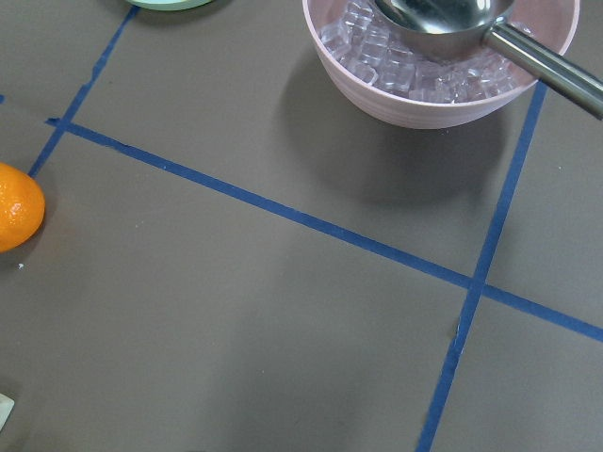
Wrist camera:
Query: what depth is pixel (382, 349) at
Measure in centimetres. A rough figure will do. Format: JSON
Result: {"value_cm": 34}
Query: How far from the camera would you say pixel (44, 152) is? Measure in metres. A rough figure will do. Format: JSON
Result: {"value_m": 0.41}
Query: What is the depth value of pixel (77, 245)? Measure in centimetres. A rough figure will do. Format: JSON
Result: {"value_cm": 38}
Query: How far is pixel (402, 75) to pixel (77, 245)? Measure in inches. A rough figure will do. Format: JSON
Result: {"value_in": 12}
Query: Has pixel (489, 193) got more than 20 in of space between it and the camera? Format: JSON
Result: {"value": false}
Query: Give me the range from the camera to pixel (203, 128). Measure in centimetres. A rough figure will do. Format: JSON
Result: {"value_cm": 40}
